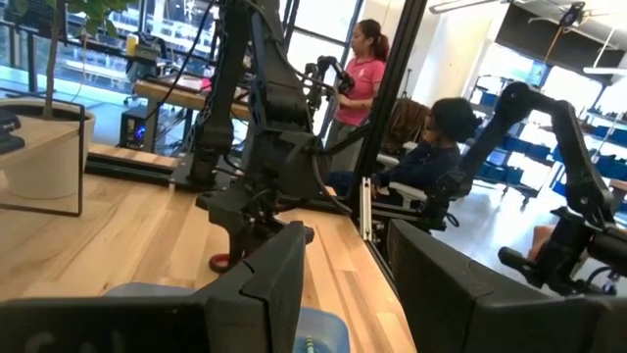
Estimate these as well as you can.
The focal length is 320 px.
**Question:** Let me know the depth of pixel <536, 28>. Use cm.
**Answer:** 404.7 cm from the camera.

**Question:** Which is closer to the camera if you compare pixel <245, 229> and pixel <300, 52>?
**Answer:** Pretty sure it's pixel <245, 229>.

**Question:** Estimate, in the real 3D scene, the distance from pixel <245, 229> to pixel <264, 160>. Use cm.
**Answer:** 9.3 cm

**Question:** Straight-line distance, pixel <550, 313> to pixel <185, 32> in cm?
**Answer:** Roughly 406.6 cm.

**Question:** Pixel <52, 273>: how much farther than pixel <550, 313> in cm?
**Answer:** 34.7 cm behind.

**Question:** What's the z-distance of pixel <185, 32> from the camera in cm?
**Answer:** Estimated at 346.3 cm.

